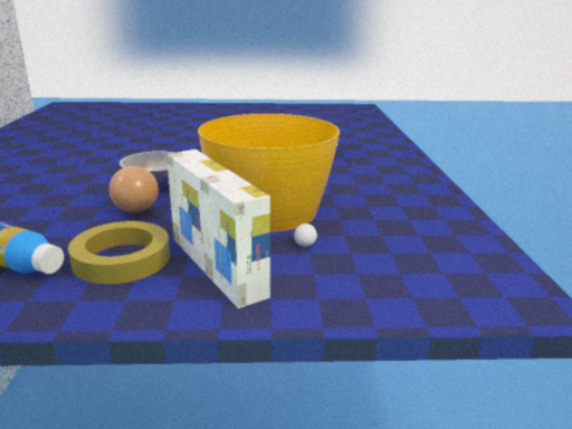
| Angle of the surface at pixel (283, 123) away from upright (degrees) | 7 |
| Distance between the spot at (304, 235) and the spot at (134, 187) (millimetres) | 246 |
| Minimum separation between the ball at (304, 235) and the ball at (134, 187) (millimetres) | 215 |
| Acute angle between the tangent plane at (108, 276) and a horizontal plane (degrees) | 90 |
